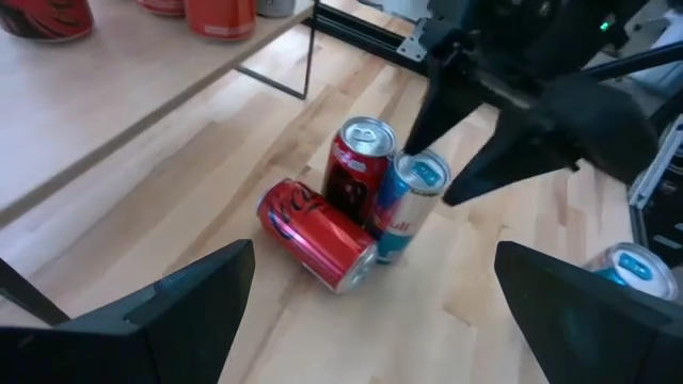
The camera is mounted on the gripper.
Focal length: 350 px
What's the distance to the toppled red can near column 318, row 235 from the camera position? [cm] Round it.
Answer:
32 cm
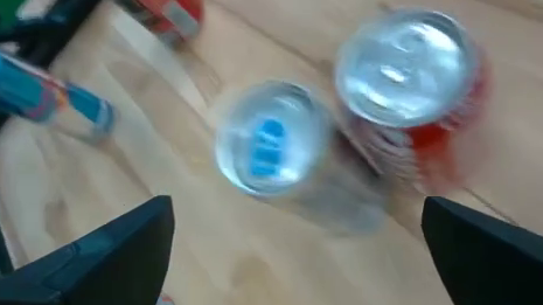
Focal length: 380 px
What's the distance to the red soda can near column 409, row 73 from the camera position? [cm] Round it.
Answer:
15 cm
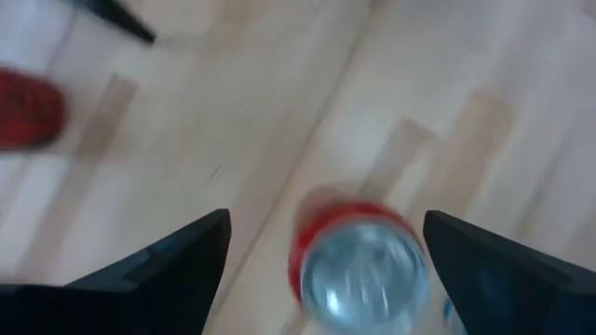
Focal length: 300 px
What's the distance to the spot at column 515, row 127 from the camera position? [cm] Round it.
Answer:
25 cm
